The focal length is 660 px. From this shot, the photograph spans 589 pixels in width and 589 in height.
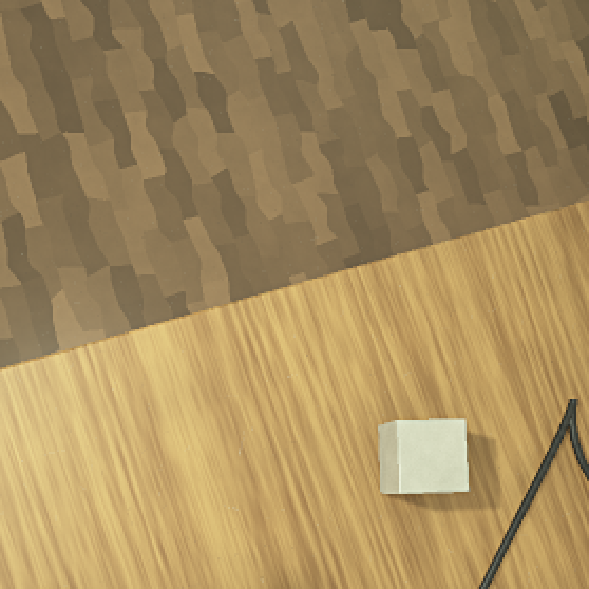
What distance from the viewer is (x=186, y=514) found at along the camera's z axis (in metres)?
0.45

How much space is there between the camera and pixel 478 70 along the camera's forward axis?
1571 mm

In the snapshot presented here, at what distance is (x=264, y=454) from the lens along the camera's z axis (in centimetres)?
46.7

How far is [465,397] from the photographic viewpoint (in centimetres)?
50.0

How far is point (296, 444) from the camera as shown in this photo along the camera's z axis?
18.58 inches

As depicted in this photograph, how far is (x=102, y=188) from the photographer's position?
53.82 inches

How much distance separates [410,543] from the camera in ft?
1.52

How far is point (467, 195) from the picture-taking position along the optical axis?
1483 millimetres

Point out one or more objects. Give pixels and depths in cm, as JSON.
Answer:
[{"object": "block", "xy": [423, 457], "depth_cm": 43.2}]
